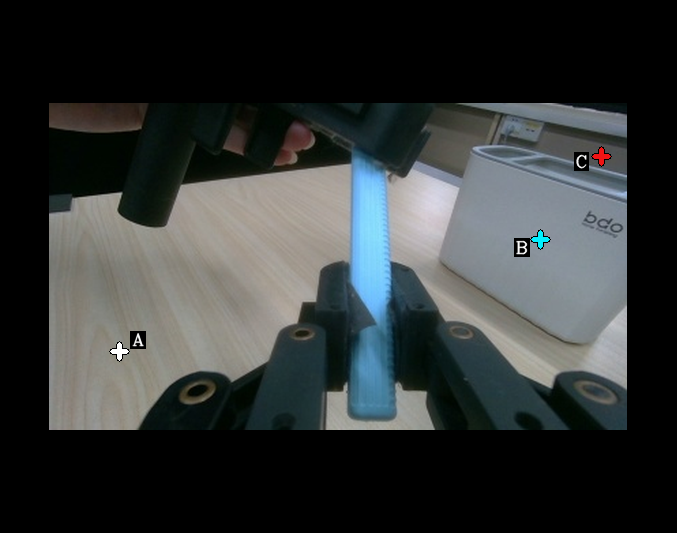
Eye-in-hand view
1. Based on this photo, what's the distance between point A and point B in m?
about 0.297 m
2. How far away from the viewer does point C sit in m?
about 1.130 m
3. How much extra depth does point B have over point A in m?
about 0.033 m
